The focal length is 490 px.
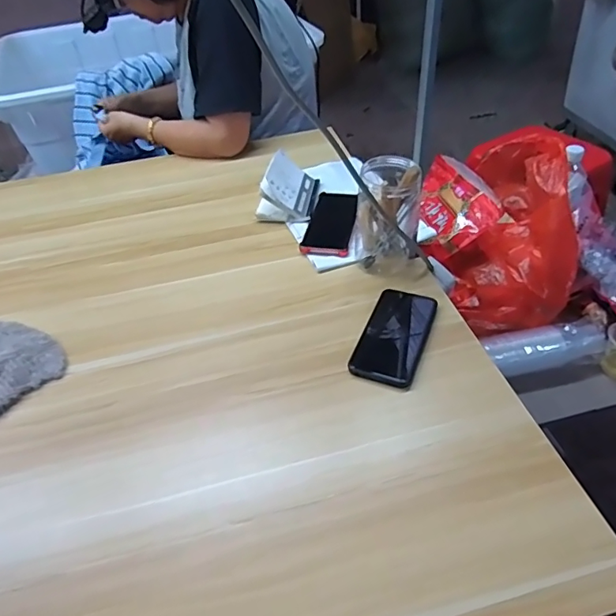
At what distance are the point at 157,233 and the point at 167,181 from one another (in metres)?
0.159

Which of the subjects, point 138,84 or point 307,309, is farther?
point 138,84

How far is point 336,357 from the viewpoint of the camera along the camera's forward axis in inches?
23.85

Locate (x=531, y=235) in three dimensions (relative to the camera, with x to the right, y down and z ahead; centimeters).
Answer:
(37.0, -11.9, 80.3)

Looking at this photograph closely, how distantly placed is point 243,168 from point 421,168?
414 millimetres

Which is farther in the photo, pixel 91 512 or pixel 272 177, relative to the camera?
pixel 272 177

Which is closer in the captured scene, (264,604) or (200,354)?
(264,604)

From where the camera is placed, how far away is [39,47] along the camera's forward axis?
1.571 m

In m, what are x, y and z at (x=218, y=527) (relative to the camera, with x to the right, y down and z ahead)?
(-0.088, 0.215, 0.475)

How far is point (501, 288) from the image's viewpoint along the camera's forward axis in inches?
30.48

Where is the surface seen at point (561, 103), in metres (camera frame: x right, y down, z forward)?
(1.177, -0.950, 2.253)

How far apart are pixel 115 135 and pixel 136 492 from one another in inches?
32.71

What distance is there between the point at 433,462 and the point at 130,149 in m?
1.045

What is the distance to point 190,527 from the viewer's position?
18.64 inches

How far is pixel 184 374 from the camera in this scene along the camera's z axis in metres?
0.596

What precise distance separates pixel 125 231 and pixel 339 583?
0.649 m

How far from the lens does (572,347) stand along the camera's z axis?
75.6 cm

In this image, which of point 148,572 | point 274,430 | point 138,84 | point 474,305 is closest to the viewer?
point 148,572

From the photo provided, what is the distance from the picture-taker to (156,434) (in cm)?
53.7

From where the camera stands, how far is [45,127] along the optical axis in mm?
1298

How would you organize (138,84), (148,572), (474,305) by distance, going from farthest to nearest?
(138,84) > (474,305) > (148,572)

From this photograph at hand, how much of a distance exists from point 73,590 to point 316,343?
35.7 cm

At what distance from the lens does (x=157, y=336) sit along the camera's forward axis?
2.175 ft
